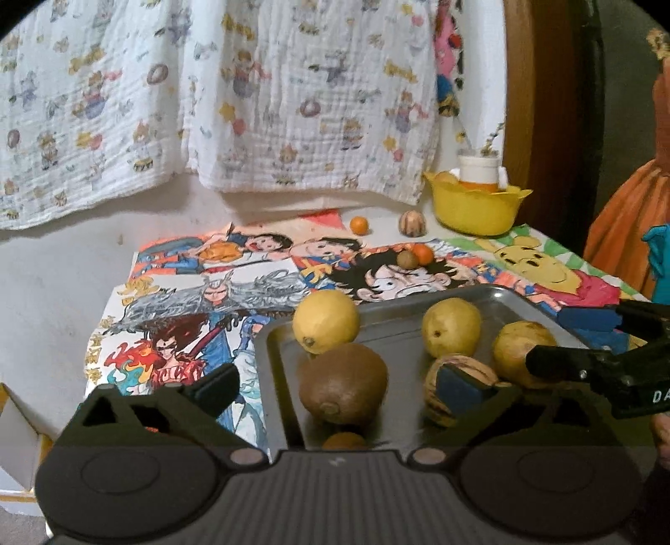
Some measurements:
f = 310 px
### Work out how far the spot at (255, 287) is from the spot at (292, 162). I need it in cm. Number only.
24.8

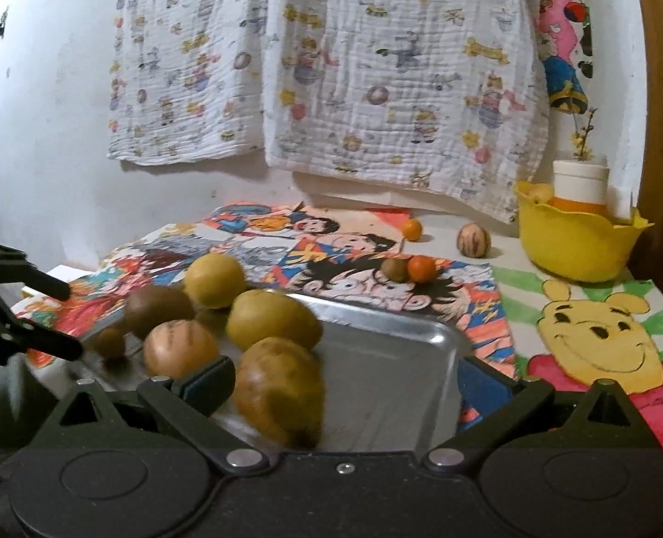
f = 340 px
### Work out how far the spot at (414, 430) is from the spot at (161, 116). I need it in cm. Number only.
78.6

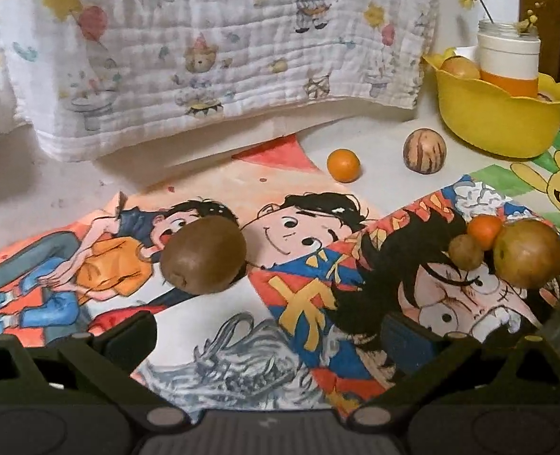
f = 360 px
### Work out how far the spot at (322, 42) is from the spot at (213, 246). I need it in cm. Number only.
23.4

